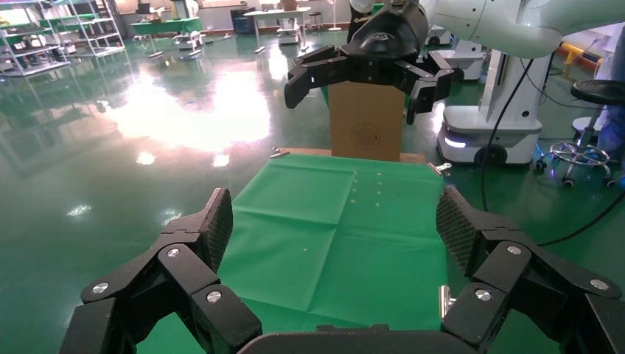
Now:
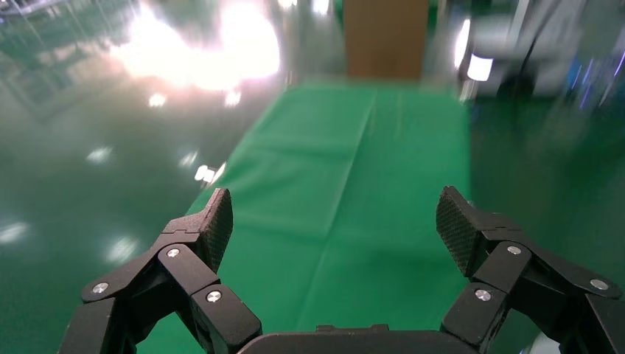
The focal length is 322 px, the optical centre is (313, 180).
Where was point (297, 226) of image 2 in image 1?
[277, 297]
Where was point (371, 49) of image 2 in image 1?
[354, 122]
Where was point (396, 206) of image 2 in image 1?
[376, 279]
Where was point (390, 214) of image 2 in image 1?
[370, 287]
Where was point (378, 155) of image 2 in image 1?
[359, 227]
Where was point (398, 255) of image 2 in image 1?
hidden
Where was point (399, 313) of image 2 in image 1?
out of view
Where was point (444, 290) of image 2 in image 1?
out of view
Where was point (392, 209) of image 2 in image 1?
[372, 282]
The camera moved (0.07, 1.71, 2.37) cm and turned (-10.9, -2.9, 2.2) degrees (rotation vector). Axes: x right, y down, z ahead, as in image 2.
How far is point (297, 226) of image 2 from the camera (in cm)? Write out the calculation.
Match in image 1: (277, 297)
Lens distortion: small
Without the rotation = (277, 297) rotated by (10.9, 2.9, -2.2) degrees = (298, 232)
Disparity in y = 232 - 226 = 6 px, too small to triangulate
Depth by eye ≈ 62.3 cm
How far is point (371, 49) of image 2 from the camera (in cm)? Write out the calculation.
Match in image 1: (354, 122)
Lens distortion: small
Without the rotation = (354, 122) rotated by (10.9, 2.9, -2.2) degrees = (370, 53)
Disparity in y = 53 - 49 = 4 px, too small to triangulate
Depth by eye ≈ 153.1 cm
